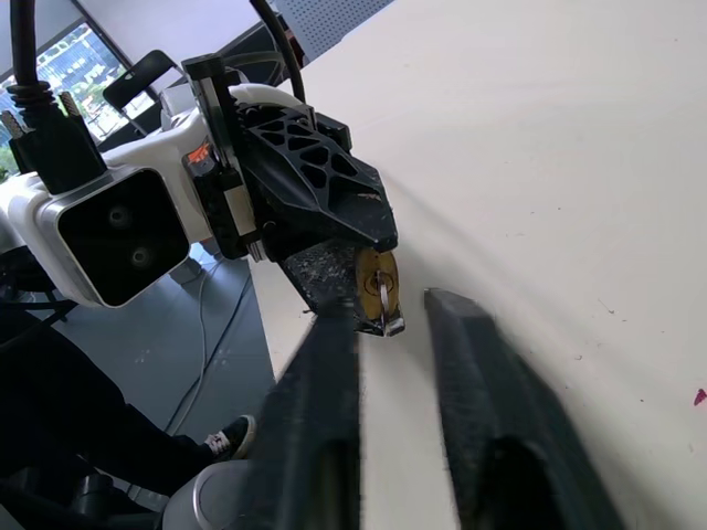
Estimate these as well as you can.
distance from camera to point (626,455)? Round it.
Around 14 cm.
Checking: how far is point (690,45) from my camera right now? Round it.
Around 26 cm.
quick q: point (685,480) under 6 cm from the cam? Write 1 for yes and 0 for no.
0
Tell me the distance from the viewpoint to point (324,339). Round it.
Around 8 cm.
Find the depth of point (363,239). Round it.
Around 10 cm.
